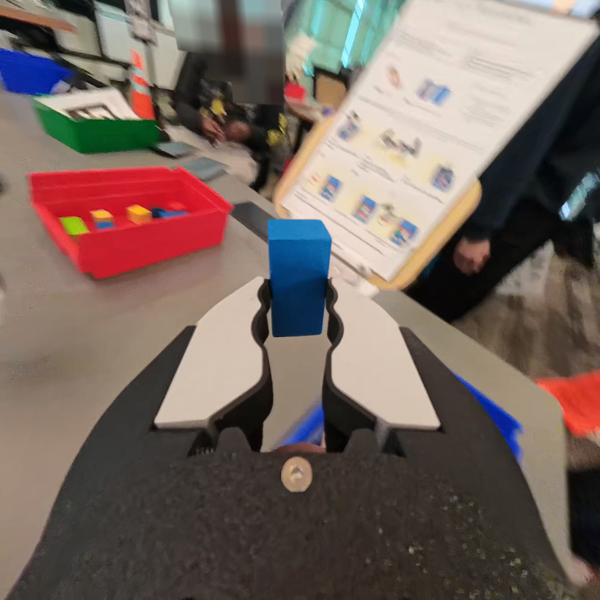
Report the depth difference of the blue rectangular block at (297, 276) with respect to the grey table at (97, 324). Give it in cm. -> -26.4 cm.
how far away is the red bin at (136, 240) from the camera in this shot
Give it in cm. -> 44.2 cm.
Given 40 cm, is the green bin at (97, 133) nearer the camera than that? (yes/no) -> No.
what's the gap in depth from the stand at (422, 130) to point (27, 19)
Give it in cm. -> 74.0 cm.
